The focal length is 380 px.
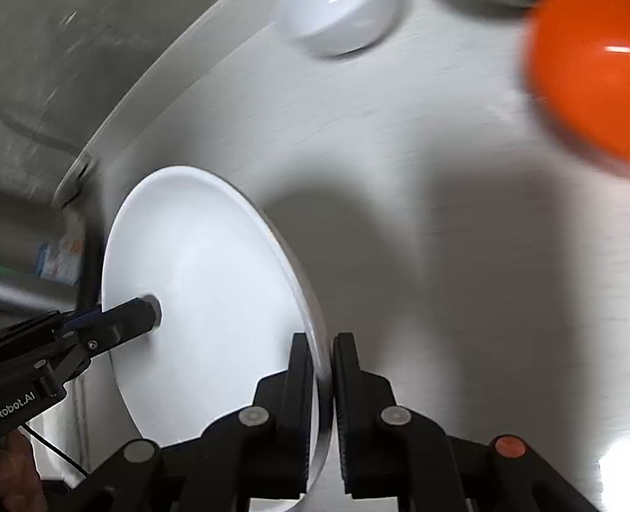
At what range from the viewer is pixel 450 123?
0.203 meters

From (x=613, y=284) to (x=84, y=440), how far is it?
0.614 meters

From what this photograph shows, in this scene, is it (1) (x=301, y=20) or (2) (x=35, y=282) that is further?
(2) (x=35, y=282)

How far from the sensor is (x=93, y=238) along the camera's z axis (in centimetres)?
49.3

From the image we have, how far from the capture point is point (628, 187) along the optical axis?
0.132 metres

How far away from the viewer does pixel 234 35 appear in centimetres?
37.7

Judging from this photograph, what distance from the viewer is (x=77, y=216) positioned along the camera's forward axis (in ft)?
1.604

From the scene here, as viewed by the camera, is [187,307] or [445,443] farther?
[187,307]

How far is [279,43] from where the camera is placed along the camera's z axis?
0.341 m

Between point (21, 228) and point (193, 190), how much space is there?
0.423 m

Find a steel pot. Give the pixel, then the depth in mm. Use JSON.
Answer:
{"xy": [18, 246], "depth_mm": 380}

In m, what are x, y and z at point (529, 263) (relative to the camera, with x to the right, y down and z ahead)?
(0.104, 0.004, 0.159)

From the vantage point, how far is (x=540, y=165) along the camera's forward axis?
164 mm

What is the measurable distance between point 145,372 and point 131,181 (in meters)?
0.396

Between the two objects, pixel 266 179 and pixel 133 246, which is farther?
pixel 266 179

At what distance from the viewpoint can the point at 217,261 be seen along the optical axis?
0.168 meters

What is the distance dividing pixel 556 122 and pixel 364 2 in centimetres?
14.8

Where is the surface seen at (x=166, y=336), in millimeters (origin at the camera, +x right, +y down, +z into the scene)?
(-78, 43, 182)
